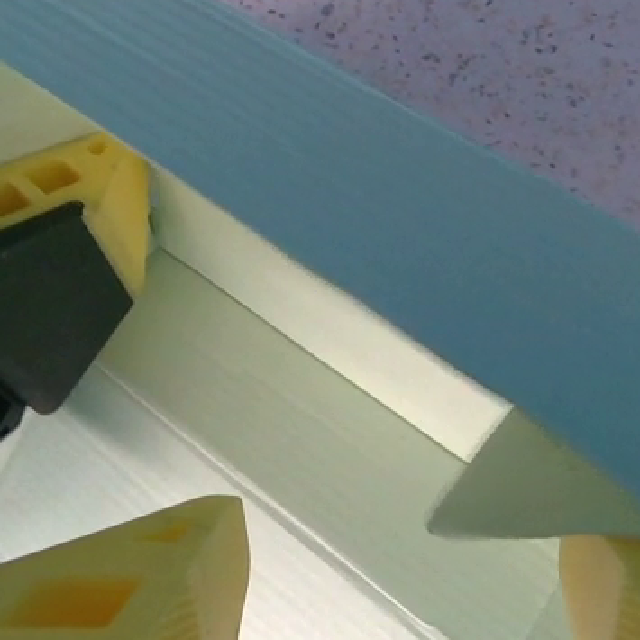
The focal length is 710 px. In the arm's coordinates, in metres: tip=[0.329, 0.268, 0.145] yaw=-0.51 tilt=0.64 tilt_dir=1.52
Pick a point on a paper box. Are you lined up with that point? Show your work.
Paper box: at (379, 307)
Where the gripper would land if lowered straight down: (537, 424)
Error right in the image ≈ 0.002 m
Error up in the image ≈ 0.029 m
Image right, in the arm's axes = (cos(yaw), sin(yaw)) = (cos(-0.51), sin(-0.51)) = (0.873, -0.488)
Image up, in the arm's axes = (-sin(yaw), cos(yaw)) = (0.488, 0.873)
Move = error right × image right + error up × image up = 0.002 × (0.873, -0.488) + 0.029 × (0.488, 0.873) = (0.016, 0.024) m
New position = tip + move = (0.329, 0.268) + (0.016, 0.024) = (0.345, 0.292) m
Length of the move = √(0.016² + 0.024²) = 0.029 m
Lined up (within 0.02 m)? 0.029 ≥ 0.02, so no
